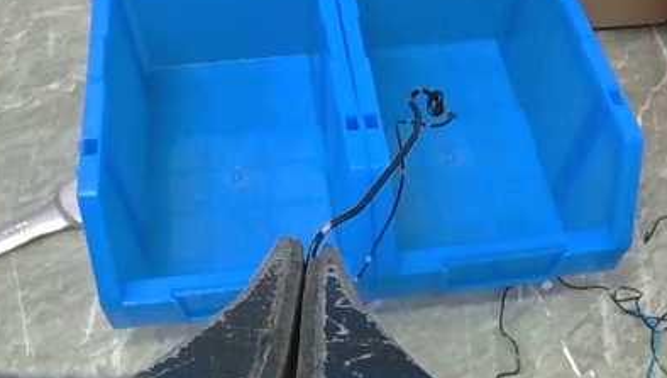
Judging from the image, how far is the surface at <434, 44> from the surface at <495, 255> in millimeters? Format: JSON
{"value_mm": 224}

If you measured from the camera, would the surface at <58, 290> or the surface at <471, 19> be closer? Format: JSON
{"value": "surface at <58, 290>"}

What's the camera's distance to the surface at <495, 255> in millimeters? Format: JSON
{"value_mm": 421}

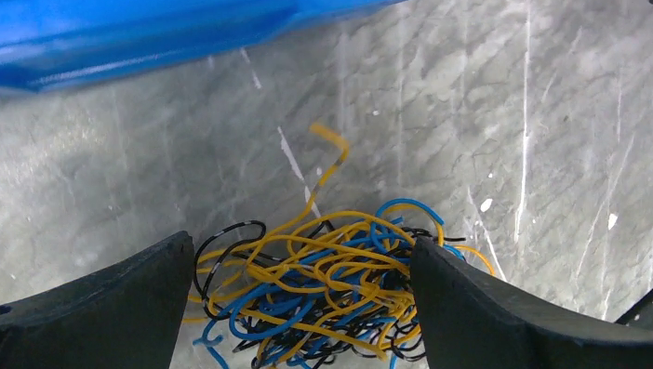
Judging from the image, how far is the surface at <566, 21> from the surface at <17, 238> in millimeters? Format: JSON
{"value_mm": 266}

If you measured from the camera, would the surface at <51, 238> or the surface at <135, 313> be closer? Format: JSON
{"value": "surface at <135, 313>"}

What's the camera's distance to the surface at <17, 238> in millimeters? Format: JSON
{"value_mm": 132}

